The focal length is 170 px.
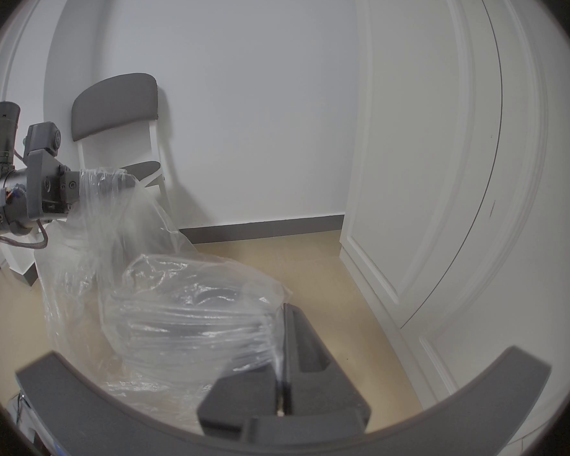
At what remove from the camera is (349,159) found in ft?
2.318

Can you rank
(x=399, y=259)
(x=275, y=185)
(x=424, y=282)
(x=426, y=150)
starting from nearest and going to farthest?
(x=426, y=150) < (x=424, y=282) < (x=399, y=259) < (x=275, y=185)

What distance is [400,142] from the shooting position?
298 mm

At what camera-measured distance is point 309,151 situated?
0.661m

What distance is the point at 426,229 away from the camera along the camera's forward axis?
27.0cm

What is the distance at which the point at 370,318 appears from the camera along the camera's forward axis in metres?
0.464

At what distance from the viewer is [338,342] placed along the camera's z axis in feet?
1.337

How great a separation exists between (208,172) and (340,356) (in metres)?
0.784

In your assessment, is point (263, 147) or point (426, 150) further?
point (263, 147)

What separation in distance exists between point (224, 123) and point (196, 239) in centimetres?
55.3

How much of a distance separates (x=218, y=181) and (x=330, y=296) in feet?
2.061

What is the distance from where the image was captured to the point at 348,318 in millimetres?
470

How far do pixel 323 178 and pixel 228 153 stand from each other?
430 millimetres

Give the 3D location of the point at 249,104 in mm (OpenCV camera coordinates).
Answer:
(-132, -462, 524)

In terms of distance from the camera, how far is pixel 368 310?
0.488 metres

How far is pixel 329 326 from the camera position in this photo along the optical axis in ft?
1.486

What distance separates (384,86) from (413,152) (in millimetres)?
188

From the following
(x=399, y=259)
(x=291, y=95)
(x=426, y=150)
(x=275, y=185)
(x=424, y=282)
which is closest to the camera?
(x=426, y=150)

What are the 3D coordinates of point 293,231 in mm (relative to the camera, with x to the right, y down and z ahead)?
(42, 17, 850)

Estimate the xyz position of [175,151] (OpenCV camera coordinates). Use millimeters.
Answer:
(-443, -309, 554)

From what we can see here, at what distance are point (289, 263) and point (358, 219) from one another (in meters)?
0.332

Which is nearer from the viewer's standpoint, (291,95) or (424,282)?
(424,282)

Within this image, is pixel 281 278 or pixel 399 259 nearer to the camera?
pixel 399 259
